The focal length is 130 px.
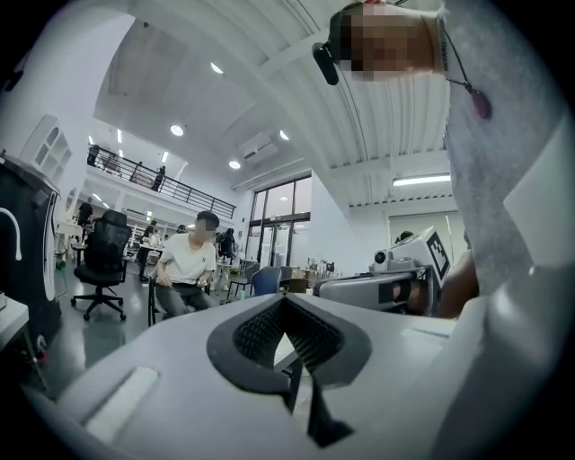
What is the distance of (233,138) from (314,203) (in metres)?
4.374

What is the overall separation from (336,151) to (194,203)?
6.076 metres

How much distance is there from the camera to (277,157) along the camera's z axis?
5628 mm

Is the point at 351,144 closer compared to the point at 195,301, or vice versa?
the point at 195,301

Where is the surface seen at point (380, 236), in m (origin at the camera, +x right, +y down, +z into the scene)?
(2.595, 0.255, 3.204)

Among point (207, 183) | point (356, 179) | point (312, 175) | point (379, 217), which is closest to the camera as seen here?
point (356, 179)

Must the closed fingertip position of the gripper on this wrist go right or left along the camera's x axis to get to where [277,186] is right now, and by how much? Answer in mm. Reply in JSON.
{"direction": "left", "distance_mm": 351}

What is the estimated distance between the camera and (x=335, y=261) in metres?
3.719

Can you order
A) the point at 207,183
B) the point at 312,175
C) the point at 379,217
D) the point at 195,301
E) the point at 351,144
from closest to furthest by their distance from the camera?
the point at 195,301 → the point at 351,144 → the point at 379,217 → the point at 312,175 → the point at 207,183

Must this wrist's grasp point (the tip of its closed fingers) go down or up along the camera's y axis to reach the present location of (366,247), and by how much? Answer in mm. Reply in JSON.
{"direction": "down", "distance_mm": 501}

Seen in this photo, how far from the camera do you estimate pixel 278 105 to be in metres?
1.072

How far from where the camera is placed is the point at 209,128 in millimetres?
4405

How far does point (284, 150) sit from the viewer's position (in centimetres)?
526.5

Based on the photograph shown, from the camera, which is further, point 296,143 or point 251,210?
point 251,210

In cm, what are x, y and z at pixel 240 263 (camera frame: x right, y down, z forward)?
(-193.8, 160.8, 570.7)

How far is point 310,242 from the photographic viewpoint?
14.176 feet

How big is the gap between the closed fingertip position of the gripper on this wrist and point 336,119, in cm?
195.8

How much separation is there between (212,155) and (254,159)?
2.354 metres

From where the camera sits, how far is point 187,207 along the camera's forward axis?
5.034m

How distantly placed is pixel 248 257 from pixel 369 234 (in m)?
4.951

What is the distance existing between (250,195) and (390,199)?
6.058 metres

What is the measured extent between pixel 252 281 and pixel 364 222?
134.07 inches

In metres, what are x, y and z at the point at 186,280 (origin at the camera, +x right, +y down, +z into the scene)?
(-0.794, 0.435, 0.919)

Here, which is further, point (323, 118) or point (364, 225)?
point (364, 225)

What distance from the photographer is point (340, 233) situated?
3857mm

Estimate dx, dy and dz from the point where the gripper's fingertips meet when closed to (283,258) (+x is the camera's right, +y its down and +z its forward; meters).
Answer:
(-0.041, 1.136, 4.987)

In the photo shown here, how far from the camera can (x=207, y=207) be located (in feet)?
19.511
